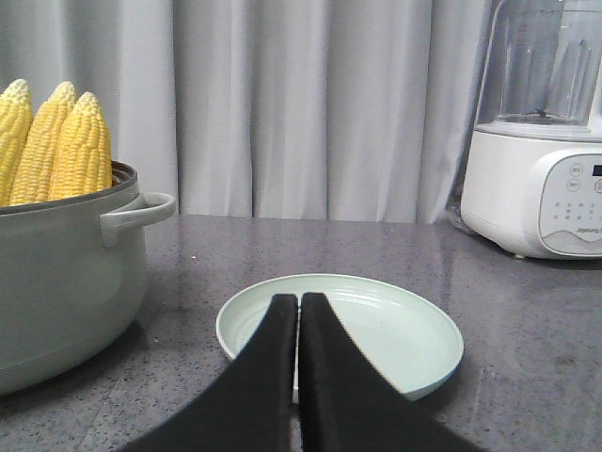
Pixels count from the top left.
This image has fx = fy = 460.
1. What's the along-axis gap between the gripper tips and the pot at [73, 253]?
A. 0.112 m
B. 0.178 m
B.
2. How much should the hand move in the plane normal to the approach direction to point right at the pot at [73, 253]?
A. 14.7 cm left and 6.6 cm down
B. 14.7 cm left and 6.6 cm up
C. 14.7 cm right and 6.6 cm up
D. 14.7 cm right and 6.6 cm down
A.
